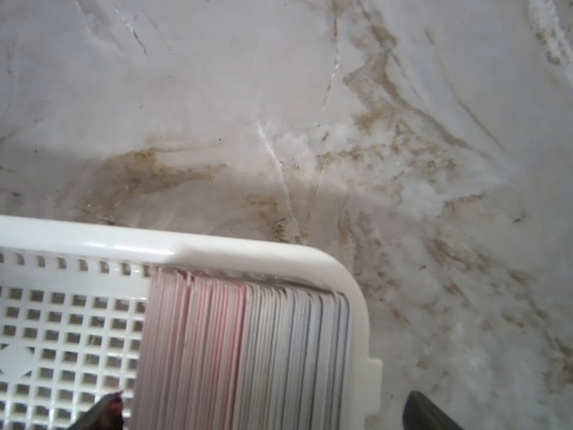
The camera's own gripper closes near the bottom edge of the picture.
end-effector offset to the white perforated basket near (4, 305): Left by 11.4 centimeters, then up by 1.1 centimeters, then forward by 3.7 centimeters.
